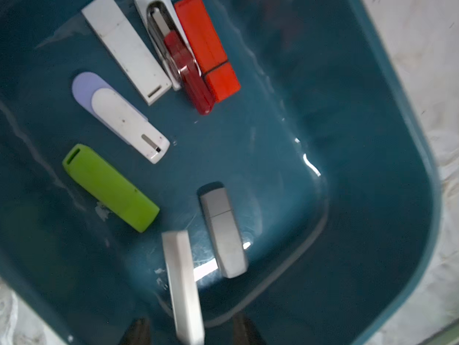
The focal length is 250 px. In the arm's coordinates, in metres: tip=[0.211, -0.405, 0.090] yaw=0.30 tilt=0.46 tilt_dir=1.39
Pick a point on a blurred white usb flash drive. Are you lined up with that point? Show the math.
Blurred white usb flash drive: pixel (183, 288)
Going straight down, the gripper lands at: (181, 291)
Offset right in the picture: about 0.001 m
Offset up in the picture: about 0.001 m
Picture right, in the arm's axes = (cos(yaw), sin(yaw)) = (cos(0.30), sin(0.30)) = (0.955, 0.296)
Picture up, in the arm's axes = (-sin(yaw), cos(yaw)) = (-0.296, 0.955)
Move = offset right * picture right + offset up * picture up = 0.001 * (0.955, 0.296) + 0.001 * (-0.296, 0.955) = (0.001, 0.001) m
Target = tip + move = (0.211, -0.405) + (0.001, 0.001) = (0.212, -0.404) m
Length of the move = sqrt(0.001^2 + 0.001^2) = 0.001 m
Lined up (within 0.02 m)? 0.001 < 0.02, so yes
